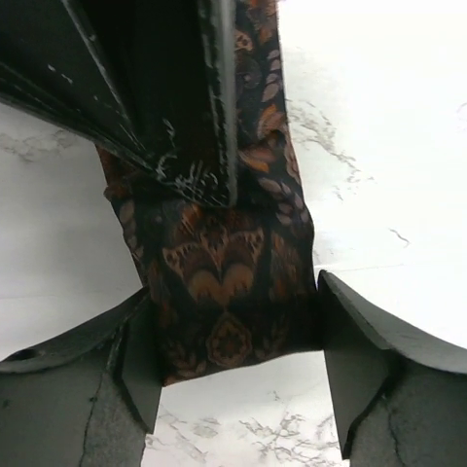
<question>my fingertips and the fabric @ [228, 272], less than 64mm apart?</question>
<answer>yes</answer>
